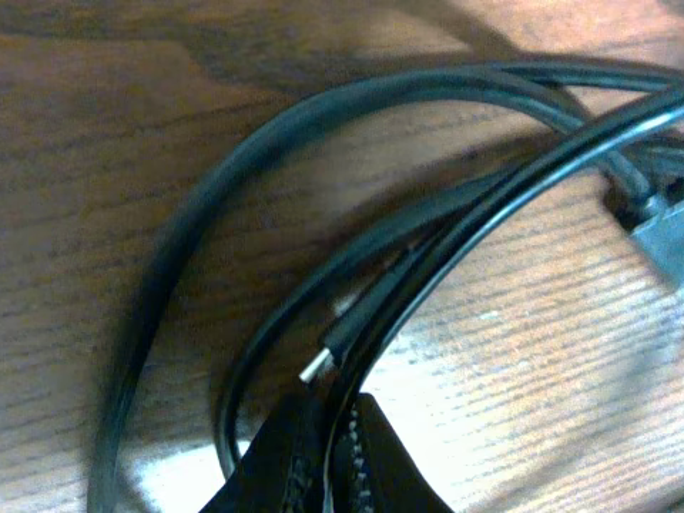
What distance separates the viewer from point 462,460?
115 millimetres

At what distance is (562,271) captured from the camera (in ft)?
0.35

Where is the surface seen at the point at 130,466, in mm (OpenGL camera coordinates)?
(-42, -41, -89)

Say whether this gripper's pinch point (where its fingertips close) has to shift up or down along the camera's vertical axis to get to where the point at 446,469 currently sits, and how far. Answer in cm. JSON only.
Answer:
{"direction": "down", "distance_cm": 1.8}

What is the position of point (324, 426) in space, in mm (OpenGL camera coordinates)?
(-3, -32, -88)

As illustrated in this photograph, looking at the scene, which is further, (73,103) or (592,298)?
(592,298)

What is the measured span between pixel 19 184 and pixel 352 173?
0.06 m

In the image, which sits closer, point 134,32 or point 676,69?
point 134,32

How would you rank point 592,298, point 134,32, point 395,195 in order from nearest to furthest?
point 134,32, point 395,195, point 592,298

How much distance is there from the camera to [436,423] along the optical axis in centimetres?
10.9

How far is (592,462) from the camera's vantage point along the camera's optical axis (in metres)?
0.13

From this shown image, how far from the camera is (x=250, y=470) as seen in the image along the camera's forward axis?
64mm

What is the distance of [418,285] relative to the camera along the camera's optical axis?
0.09 metres

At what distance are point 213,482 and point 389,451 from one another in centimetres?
4.6

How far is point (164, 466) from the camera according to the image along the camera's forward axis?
91mm

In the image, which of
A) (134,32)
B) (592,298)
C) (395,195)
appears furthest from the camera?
(592,298)

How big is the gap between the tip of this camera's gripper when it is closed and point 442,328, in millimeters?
32

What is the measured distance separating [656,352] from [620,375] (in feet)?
0.04

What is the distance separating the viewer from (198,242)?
0.08 m

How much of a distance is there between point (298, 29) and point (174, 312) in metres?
0.05

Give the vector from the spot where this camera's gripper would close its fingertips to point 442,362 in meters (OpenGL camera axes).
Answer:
(0.026, 0.010, -0.009)

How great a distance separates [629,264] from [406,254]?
61mm

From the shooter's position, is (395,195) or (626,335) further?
(626,335)

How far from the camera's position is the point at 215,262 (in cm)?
8.3

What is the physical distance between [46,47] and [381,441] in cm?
7.8

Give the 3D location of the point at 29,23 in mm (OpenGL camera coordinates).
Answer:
(-45, 34, -65)

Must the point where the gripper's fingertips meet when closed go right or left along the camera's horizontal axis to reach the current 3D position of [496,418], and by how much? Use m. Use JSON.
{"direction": "right", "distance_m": 0.041}
